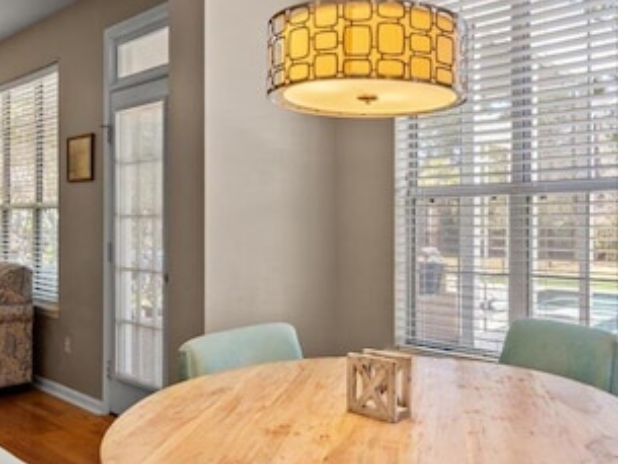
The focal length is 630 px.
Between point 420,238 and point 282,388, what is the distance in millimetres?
1343

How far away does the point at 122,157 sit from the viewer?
162 inches

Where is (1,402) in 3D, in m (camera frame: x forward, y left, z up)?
(4.68, 2.11, -1.18)

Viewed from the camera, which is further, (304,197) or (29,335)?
(29,335)

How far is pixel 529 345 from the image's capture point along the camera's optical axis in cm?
217

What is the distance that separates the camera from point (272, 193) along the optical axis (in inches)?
117

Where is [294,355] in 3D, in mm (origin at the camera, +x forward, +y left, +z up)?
(2399, 43, -466)

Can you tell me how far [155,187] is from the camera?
385 cm

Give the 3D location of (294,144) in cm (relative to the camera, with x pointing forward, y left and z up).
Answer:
(307, 6, 42)

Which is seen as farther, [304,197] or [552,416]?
[304,197]

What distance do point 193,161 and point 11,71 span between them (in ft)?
11.2

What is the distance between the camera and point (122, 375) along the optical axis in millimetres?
4081

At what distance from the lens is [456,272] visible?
2766 mm

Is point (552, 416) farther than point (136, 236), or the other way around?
point (136, 236)

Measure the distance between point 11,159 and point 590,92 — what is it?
15.5ft

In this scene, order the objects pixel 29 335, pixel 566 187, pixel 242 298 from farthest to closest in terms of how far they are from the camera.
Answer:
pixel 29 335 > pixel 242 298 > pixel 566 187

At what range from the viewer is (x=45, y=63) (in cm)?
492

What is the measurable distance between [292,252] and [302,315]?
318 millimetres

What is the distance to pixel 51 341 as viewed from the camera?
4.82m

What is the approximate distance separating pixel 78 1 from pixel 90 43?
37 centimetres

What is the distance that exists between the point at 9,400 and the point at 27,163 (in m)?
1.80

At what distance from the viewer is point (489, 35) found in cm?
260

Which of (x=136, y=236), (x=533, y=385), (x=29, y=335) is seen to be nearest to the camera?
(x=533, y=385)
